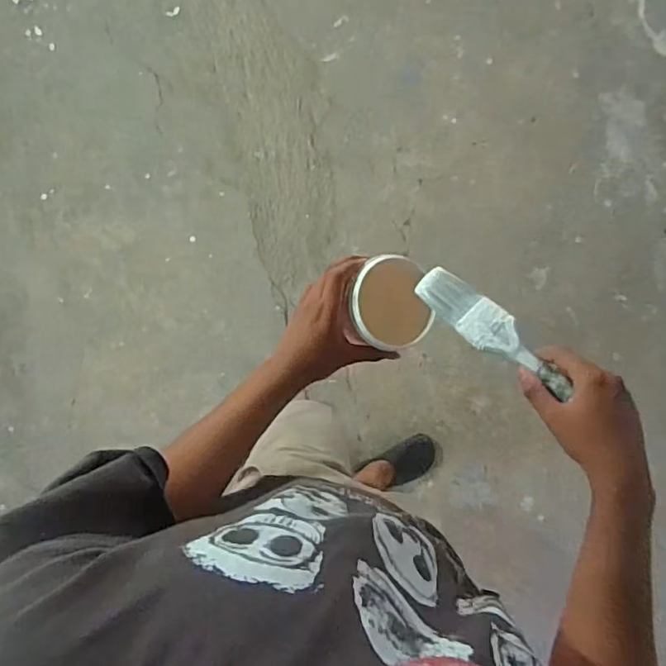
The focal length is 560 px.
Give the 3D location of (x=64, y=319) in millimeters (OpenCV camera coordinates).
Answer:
(-767, -39, 1607)

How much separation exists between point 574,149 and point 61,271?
1495mm

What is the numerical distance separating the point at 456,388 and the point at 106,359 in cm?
99.4

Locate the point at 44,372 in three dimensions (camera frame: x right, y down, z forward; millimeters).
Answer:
(-820, 111, 1600)

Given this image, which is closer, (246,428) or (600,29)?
(246,428)

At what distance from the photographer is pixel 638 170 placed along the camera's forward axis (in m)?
1.576

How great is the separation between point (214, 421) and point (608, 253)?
4.492 feet

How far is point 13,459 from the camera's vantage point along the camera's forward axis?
159.0 centimetres

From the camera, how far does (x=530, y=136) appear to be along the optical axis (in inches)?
62.94

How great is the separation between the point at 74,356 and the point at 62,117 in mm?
712

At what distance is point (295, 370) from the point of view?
607mm

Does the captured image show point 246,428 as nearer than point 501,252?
Yes

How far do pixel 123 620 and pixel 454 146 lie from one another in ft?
5.185

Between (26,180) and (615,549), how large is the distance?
173.6 centimetres

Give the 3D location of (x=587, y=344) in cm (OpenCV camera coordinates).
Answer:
(70.7, 3.3, 156.6)

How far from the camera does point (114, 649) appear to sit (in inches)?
9.07

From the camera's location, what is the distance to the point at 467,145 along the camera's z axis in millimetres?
1613

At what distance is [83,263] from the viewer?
162.5 centimetres

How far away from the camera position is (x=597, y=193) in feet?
5.176

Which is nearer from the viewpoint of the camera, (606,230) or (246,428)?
(246,428)

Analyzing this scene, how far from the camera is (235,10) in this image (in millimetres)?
1683
